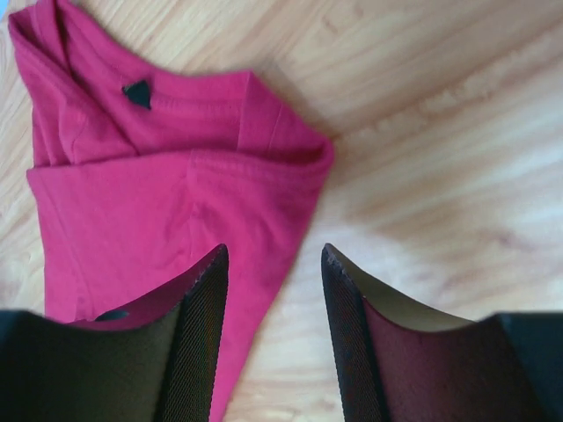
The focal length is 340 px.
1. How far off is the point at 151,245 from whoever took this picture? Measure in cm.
That's 23.0 cm.
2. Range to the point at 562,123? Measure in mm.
Maybe 113 mm.
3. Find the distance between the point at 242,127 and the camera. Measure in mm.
It's roughly 160 mm from the lens.
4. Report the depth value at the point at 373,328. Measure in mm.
That's 72 mm.
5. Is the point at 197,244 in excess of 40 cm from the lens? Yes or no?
No
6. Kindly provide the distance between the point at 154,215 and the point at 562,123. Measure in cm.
About 20.7 cm apart.
